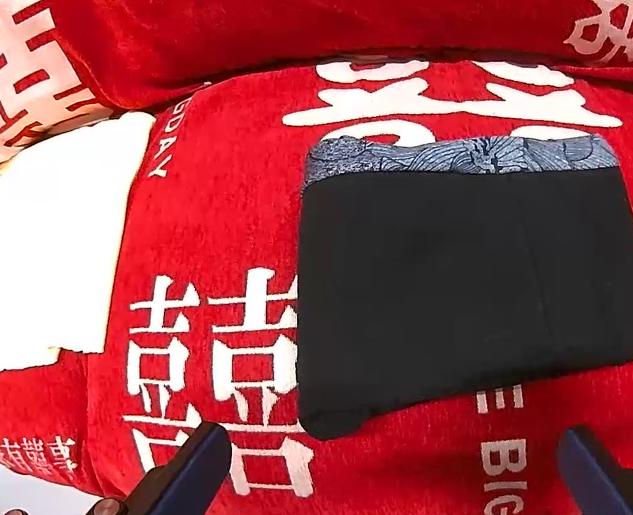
> Estimate how far from the lens the black pants seen at (472, 286) is. (in inches)
9.9 inches.
> closest to cam between pixel (252, 55) and pixel (234, 364)?
Pixel (234, 364).
> How far from the camera would you say the red sofa seat cushion seen at (197, 234) is in inches?
15.9 inches.
> Roughly how far is the black pants seen at (472, 286) from the red sofa seat cushion seen at (197, 234) in the actual scene in inches?
11.0 inches.
